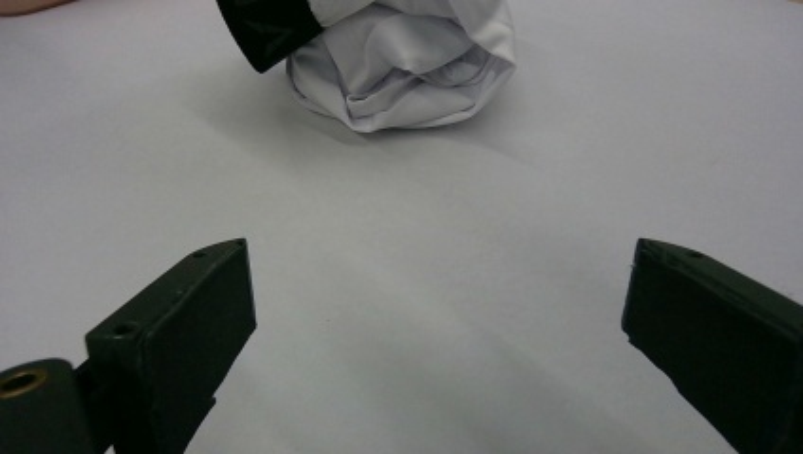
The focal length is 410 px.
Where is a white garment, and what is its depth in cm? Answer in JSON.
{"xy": [408, 65], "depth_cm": 17.6}
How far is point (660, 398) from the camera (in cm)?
12.1
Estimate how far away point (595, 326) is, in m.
0.136
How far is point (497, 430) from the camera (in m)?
0.116
